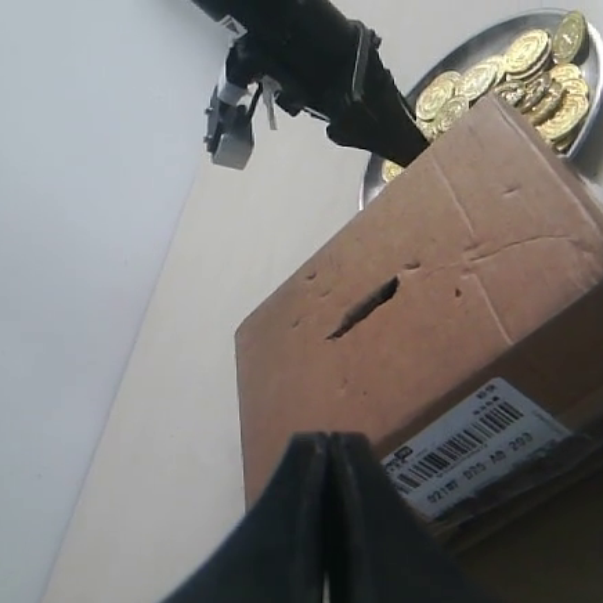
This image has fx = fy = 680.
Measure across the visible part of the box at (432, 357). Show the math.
Actual size ≈ 15.8 cm
Edge pixels: (326, 243), (547, 480)
Size in the image = √((547 − 326)² + (480 − 243)²) = 324 px
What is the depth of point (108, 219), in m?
0.786
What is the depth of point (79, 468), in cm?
71.3
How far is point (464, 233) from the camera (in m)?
0.287
